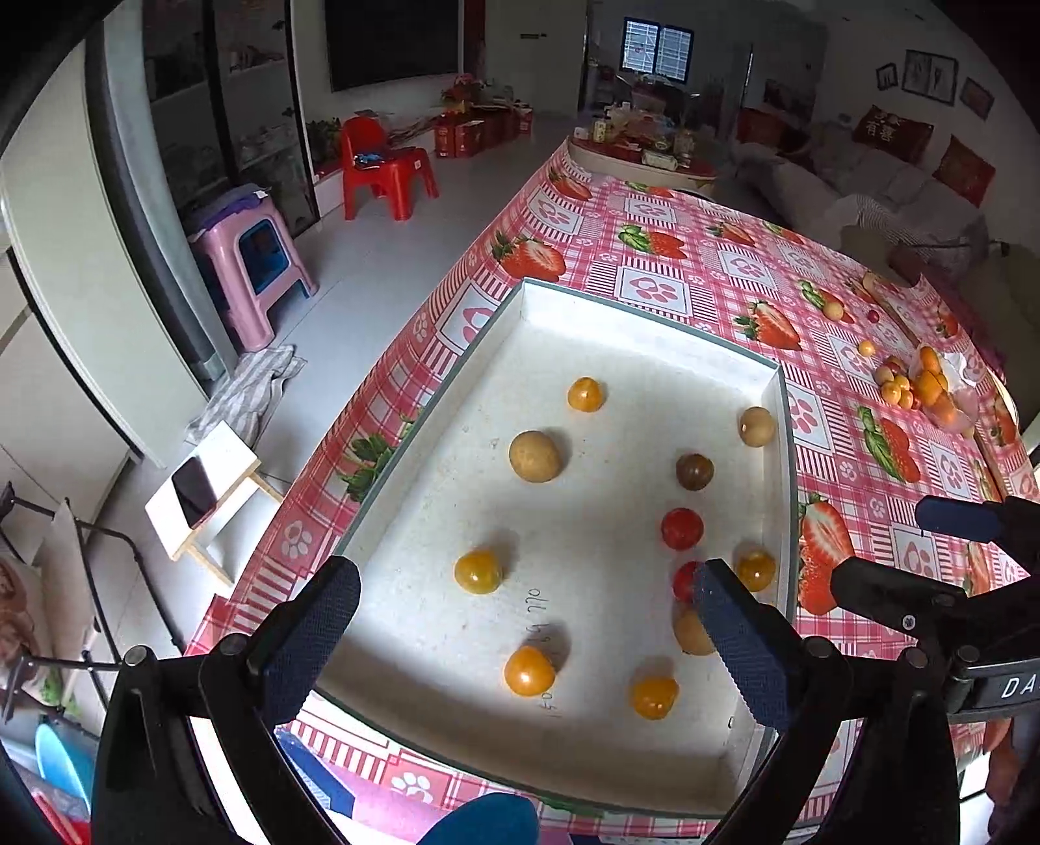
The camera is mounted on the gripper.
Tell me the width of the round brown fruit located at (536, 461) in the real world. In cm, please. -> 2.5
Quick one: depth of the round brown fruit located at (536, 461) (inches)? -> 8.0
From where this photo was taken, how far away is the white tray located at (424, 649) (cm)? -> 16.3
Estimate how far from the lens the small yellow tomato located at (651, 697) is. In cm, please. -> 14.0
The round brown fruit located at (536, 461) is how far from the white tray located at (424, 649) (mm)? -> 108
